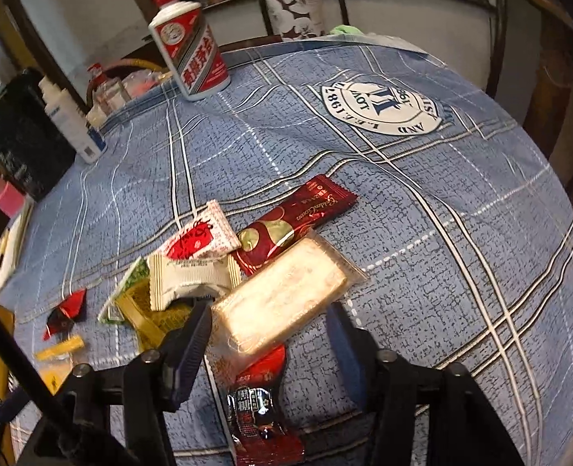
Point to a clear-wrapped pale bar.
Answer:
(284, 292)

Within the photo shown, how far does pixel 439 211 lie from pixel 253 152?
0.483 feet

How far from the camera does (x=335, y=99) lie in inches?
8.78

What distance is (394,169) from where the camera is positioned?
6.56 inches

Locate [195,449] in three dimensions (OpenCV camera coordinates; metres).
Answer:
(-0.046, 0.115, 0.090)

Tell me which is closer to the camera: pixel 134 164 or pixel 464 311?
pixel 464 311

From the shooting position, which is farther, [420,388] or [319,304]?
[319,304]

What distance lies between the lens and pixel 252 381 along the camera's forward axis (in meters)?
0.102

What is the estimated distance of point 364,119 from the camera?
205 mm

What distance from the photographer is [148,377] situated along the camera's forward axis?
5.7 cm

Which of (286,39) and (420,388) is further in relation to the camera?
(286,39)

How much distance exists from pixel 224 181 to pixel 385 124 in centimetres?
14.8

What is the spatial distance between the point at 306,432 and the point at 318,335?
0.166 feet

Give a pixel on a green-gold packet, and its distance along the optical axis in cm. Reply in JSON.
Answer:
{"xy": [141, 309], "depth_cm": 11.6}

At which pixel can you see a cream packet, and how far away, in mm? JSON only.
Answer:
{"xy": [186, 280], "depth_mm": 124}

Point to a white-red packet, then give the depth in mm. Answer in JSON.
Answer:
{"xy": [202, 239], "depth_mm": 145}

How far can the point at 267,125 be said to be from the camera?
0.215 meters

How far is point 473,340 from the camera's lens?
0.096 metres

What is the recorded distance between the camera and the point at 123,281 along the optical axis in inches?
5.26

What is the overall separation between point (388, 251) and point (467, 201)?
7.7 centimetres

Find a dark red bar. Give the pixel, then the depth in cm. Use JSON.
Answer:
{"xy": [292, 223], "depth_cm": 14.6}

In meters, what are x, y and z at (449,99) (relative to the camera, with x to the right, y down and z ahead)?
(0.199, -0.160, 0.224)

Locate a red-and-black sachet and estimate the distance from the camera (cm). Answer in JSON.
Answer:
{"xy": [259, 419], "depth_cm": 8.7}
